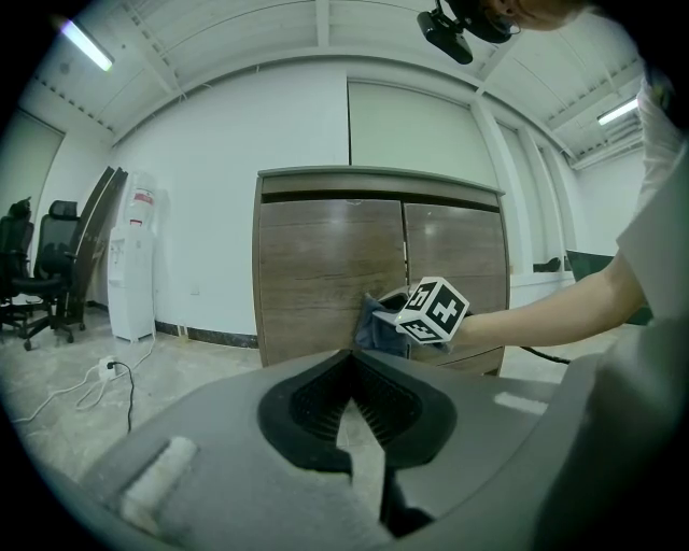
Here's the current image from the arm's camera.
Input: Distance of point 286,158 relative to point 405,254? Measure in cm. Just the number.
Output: 100.0
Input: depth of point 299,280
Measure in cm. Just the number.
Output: 36.6
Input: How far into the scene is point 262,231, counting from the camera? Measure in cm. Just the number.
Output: 35.9
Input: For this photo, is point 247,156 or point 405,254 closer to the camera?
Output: point 405,254
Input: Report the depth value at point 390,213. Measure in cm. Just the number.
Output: 38.1
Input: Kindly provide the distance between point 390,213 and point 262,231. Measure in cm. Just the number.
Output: 31.7
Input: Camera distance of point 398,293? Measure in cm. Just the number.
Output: 34.2
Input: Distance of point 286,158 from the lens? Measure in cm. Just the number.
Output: 88.5
